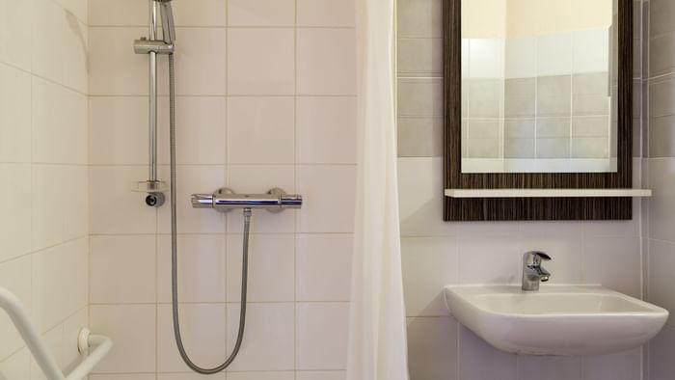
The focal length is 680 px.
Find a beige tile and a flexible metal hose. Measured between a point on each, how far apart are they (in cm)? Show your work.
Beige tile: pixel (428, 273), depth ≈ 211.9 cm
Flexible metal hose: pixel (175, 242), depth ≈ 193.5 cm
Offset in the image plane ≈ 75.3 cm
Depth offset = 211.9 − 193.5 = 18.4 cm
Total distance = √(offset in the image plane² + depth offset²) = √(75.3² + 18.4²) = 77.5 cm
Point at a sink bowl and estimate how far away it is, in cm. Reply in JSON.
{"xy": [554, 319], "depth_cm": 180.8}
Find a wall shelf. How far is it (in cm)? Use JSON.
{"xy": [546, 193], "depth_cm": 200.1}
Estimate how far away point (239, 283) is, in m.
2.015
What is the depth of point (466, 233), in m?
2.130
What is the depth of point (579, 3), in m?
2.125
